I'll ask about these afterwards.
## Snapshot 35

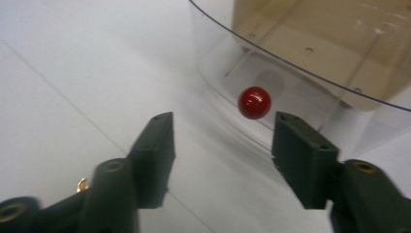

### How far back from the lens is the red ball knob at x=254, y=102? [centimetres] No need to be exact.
9 centimetres.

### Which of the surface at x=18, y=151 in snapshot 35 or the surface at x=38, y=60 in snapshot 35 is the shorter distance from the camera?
The surface at x=18, y=151 in snapshot 35.

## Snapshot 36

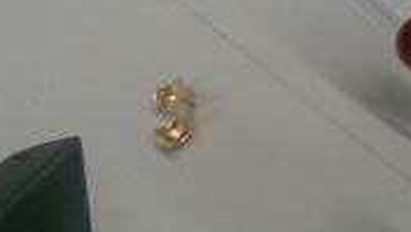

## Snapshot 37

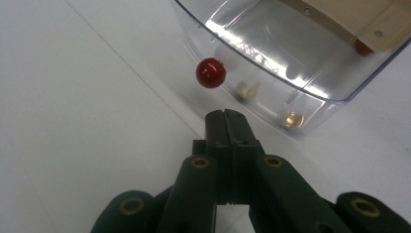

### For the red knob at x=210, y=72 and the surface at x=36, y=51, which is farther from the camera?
The surface at x=36, y=51.

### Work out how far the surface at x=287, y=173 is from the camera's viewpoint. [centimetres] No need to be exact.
7 centimetres.

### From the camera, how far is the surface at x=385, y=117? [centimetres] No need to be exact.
14 centimetres.

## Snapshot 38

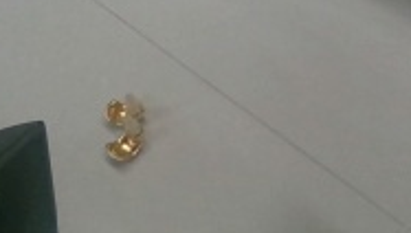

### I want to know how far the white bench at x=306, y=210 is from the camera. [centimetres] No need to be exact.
16 centimetres.

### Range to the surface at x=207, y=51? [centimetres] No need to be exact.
20 centimetres.

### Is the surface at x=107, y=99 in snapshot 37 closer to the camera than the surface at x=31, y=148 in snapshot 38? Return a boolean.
False

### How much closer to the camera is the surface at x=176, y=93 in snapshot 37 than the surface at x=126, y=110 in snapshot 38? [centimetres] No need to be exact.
3 centimetres.

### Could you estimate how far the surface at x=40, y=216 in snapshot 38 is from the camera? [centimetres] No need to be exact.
9 centimetres.

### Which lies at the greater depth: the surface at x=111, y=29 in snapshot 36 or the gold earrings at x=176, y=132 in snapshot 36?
The surface at x=111, y=29 in snapshot 36.

